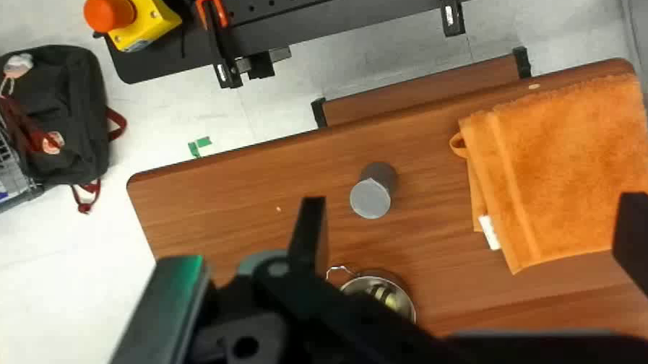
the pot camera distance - 24.2 inches.
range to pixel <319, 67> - 52.0 inches.
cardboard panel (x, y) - Cardboard panel not visible.
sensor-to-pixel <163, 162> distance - 60.3 inches.
